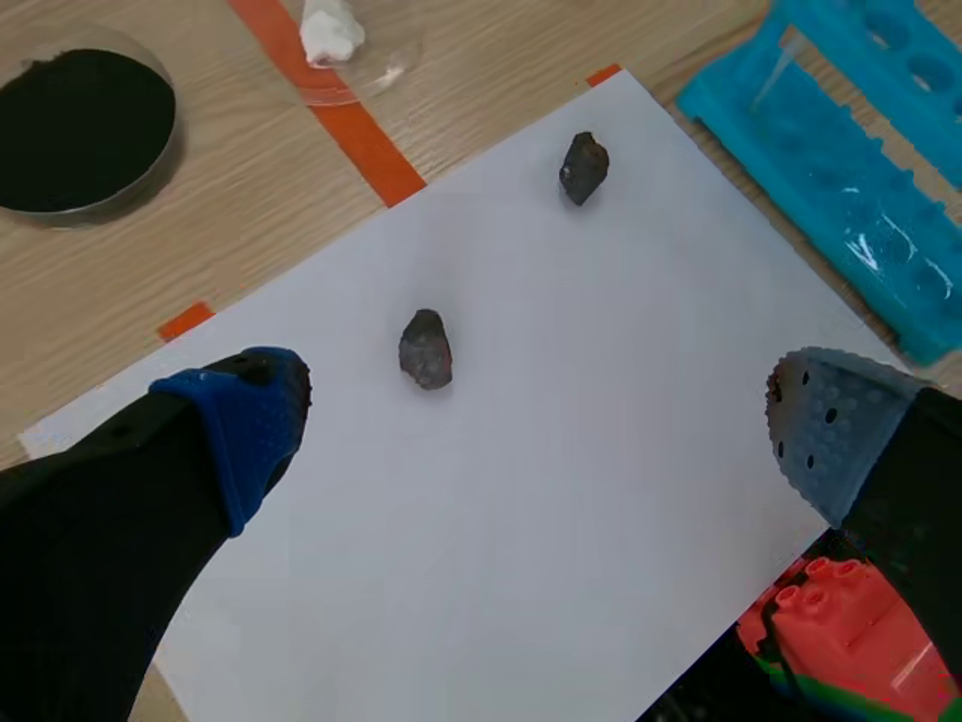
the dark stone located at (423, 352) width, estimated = 1.8cm
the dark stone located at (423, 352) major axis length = 2.9cm
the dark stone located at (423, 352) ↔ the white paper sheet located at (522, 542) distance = 7.7cm
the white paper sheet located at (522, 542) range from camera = 21.4cm
